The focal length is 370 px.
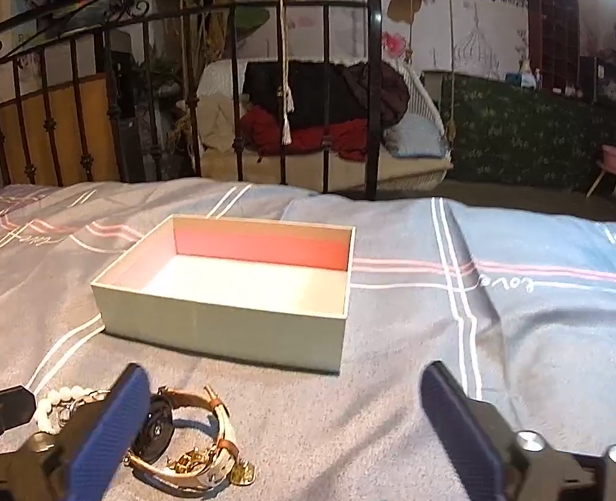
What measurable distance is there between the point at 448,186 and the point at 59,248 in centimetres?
223.3

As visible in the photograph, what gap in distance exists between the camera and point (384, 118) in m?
1.519

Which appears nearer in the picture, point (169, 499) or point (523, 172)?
point (169, 499)

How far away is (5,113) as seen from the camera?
790 millimetres

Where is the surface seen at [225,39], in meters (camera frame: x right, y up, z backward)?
(-0.452, 1.226, -1.835)

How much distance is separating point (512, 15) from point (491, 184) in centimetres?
144.7

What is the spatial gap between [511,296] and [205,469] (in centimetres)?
29.3

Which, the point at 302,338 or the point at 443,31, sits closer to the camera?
the point at 302,338

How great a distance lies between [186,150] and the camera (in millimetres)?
1371

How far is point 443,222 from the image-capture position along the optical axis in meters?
0.470

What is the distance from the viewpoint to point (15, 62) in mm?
705

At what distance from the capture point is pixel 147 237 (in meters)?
0.332

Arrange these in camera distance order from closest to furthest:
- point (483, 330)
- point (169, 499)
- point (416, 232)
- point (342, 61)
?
point (169, 499) → point (483, 330) → point (416, 232) → point (342, 61)

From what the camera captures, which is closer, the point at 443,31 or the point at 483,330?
the point at 483,330

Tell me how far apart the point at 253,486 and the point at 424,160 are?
1.424m

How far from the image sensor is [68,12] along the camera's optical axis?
673mm

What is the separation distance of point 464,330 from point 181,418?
0.220 meters

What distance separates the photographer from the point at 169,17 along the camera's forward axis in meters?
0.730

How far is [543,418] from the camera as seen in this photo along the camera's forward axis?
0.627ft

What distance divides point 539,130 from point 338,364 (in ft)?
8.747

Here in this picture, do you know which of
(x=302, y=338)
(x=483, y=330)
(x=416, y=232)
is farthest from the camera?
(x=416, y=232)

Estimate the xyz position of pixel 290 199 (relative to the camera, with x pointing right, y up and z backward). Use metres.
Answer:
(-0.026, 0.076, -0.544)

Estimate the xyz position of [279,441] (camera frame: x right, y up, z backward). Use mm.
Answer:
(-15, -108, -188)
